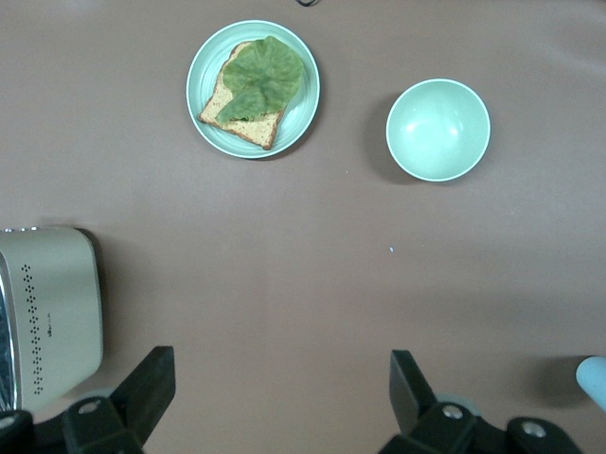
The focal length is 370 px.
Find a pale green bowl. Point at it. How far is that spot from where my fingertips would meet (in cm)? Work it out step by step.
Where the fingertips would meet: pixel (282, 369), depth ~ 16.4 cm
Pale green bowl: pixel (438, 122), depth ~ 52.4 cm
Forward = object depth - fingertip depth = 52.4 - 16.4 = 36.0 cm
Right of the fingertips ~ 20.1 cm
Down from the fingertips ~ -21.8 cm
Total distance = sqrt(forward**2 + right**2 + down**2) = sqrt(36.0**2 + 20.1**2 + (-21.8)**2) = 46.6 cm
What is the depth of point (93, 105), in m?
0.58
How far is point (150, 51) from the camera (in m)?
0.57
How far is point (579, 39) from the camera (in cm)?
50.9
